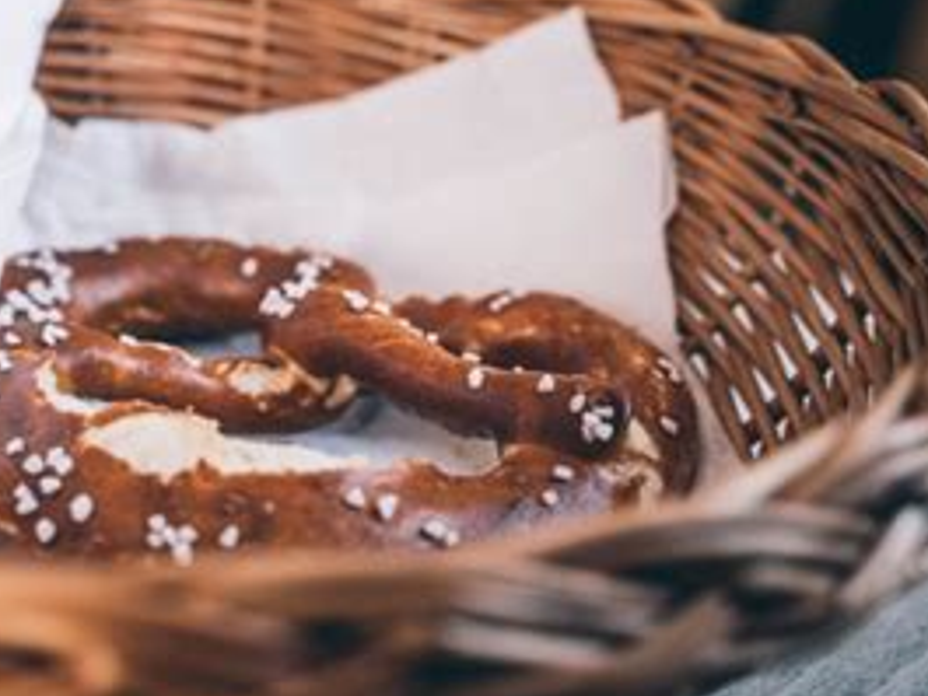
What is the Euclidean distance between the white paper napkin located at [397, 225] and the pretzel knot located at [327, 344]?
5.9 cm

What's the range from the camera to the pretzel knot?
47.1 cm

